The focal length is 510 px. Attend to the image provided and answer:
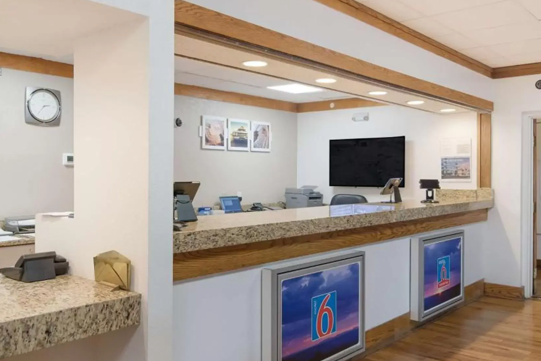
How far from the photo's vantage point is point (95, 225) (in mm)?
2257

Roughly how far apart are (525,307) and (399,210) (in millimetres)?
2315

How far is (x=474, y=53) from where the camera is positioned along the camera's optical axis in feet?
17.3

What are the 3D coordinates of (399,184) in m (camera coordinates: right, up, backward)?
(1.69, -0.05, -6.72)

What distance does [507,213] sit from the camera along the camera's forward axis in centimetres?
593

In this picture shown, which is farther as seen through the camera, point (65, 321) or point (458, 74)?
point (458, 74)

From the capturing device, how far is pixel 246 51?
290cm

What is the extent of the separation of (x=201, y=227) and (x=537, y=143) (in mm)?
6497

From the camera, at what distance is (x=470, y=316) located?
16.8 ft

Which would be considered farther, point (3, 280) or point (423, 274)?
point (423, 274)

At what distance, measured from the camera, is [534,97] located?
5760 millimetres

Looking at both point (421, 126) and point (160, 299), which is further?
point (421, 126)

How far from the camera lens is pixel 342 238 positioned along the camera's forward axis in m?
3.66

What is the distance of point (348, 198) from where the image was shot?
6.86 meters

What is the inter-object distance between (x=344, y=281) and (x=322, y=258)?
11.3 inches

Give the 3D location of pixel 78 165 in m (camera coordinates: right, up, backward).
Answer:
(-0.91, 0.07, -2.38)

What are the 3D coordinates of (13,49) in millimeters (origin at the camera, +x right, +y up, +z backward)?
(-2151, 1098, -4189)

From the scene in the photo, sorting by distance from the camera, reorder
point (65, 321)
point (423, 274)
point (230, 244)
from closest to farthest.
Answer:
point (65, 321), point (230, 244), point (423, 274)

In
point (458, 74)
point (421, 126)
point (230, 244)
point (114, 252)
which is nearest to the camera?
point (114, 252)

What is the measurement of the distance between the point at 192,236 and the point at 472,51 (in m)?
4.03

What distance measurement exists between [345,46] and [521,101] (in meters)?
3.18

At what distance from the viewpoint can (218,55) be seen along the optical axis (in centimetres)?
296

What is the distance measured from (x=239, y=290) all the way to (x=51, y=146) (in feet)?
10.3
